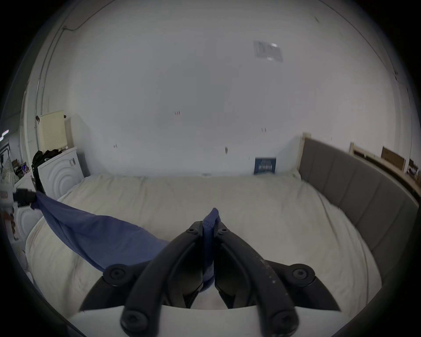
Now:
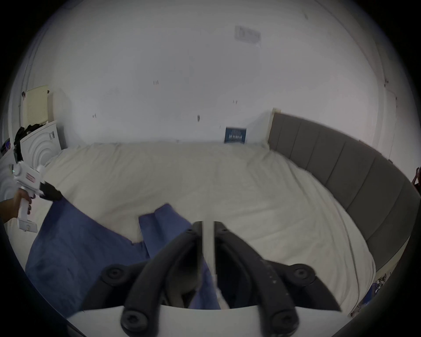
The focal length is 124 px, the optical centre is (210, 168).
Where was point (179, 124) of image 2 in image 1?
[206, 157]
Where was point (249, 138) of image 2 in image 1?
[279, 168]
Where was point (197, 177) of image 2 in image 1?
[233, 230]
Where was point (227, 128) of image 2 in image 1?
[256, 159]
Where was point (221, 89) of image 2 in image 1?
[248, 117]
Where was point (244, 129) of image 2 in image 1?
[274, 159]
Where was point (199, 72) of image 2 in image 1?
[223, 100]
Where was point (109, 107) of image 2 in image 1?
[130, 138]
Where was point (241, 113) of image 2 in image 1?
[270, 141]
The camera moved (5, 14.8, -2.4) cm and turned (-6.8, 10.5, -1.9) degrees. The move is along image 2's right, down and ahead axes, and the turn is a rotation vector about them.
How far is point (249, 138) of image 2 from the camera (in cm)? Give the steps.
Match in image 1: (279, 168)
Lens distortion: too large to triangulate
Depth ≈ 103.8 cm
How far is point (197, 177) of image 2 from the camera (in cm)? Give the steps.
Match in image 1: (233, 230)
Lens distortion: too large to triangulate
Depth ≈ 48.9 cm
